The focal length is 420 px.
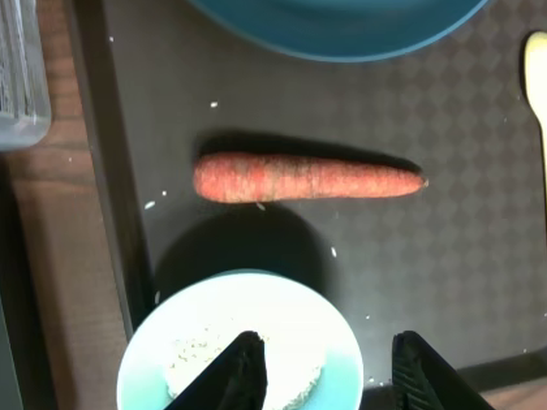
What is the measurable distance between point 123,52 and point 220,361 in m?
0.199

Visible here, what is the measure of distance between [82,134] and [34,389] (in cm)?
13.8

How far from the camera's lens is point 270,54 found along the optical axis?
237mm

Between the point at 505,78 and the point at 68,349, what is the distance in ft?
1.002

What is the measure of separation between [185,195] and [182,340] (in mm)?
80

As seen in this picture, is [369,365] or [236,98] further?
[369,365]

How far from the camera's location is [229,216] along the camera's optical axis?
0.812ft

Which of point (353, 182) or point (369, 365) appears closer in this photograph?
point (353, 182)

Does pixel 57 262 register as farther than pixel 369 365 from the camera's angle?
No

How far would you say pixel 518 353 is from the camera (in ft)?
0.900

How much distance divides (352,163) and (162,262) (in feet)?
0.398

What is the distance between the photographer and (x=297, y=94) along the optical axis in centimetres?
24.1

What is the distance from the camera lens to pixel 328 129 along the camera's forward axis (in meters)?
0.244

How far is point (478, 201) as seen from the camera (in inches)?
10.12

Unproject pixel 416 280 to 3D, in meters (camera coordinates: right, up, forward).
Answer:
(0.091, -0.048, 0.261)

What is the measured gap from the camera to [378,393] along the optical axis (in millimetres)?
269

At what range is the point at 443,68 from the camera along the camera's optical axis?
0.800 feet

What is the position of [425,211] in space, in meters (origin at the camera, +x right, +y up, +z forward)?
(0.095, -0.004, 0.255)

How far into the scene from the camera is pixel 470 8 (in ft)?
0.626

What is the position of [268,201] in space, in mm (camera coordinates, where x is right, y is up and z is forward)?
(-2, 2, 248)

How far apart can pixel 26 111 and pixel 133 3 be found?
0.259 feet
